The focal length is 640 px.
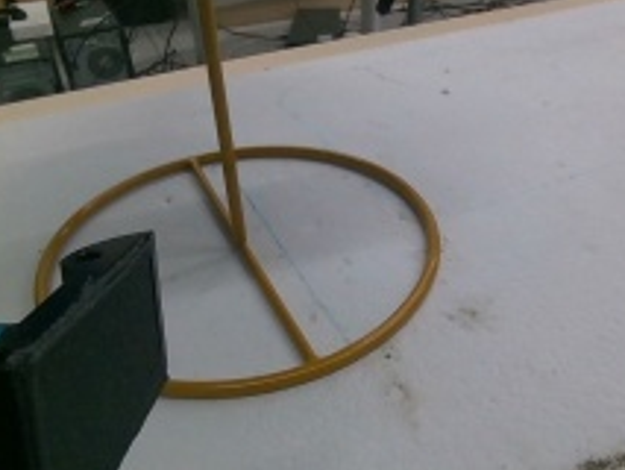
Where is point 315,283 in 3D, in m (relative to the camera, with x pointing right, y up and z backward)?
(0.002, -0.019, -0.250)

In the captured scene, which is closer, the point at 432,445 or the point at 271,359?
the point at 432,445

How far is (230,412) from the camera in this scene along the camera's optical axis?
20.1 centimetres

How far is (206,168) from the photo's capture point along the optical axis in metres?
0.331

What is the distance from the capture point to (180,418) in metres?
0.201

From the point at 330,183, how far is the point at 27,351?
9.81 inches

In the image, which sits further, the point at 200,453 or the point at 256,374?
the point at 256,374

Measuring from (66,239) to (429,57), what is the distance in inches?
10.84

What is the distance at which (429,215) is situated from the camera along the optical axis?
0.901ft

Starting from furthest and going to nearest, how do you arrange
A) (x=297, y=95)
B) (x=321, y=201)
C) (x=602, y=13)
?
(x=602, y=13)
(x=297, y=95)
(x=321, y=201)

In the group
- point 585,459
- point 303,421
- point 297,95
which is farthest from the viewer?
point 297,95

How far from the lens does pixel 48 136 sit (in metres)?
0.376

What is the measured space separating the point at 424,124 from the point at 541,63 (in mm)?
123

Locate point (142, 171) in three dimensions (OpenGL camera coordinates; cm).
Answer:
(-8.4, 3.1, -32.3)

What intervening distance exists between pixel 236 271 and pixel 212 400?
2.61 inches

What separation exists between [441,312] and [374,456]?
66 mm

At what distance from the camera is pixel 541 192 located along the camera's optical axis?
0.290 meters

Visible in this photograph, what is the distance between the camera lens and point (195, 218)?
11.53 inches

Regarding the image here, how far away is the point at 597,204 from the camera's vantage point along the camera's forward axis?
279 millimetres

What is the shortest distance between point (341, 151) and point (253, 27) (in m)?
2.476

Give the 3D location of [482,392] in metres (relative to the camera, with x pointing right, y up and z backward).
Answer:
(0.054, -0.050, -0.199)

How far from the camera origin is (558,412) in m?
0.190

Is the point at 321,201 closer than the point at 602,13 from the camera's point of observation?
Yes
